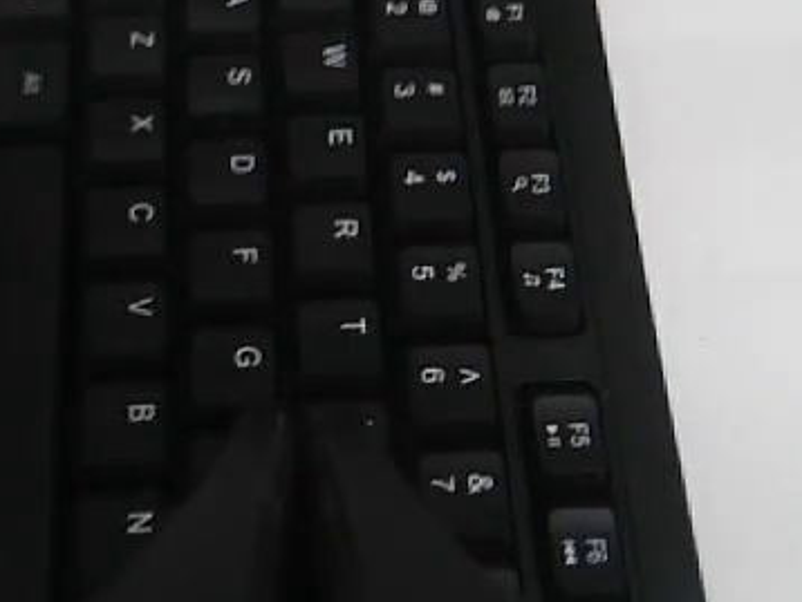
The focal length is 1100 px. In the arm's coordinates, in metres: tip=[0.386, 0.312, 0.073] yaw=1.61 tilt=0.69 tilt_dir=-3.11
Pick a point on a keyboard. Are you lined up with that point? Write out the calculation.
Keyboard: pixel (249, 124)
Where the gripper would land, going straight down: (280, 574)
Offset right in the image ≈ -0.008 m
Offset up in the image ≈ 0.081 m
Image right, in the arm's axes = (cos(yaw), sin(yaw)) = (cos(1.61), sin(1.61)) = (-0.039, 0.999)
Image up, in the arm's axes = (-sin(yaw), cos(yaw)) = (-0.999, -0.039)
Move = offset right × image right + offset up × image up = -0.008 × (-0.039, 0.999) + 0.081 × (-0.999, -0.039) = (-0.081, -0.011) m
Target = tip + move = (0.386, 0.312) + (-0.081, -0.011) = (0.305, 0.301) m
Length of the move = √((-0.081)² + (-0.011)²) = 0.082 m
Lined up (within 0.02 m)? 0.082 ≥ 0.02, so no
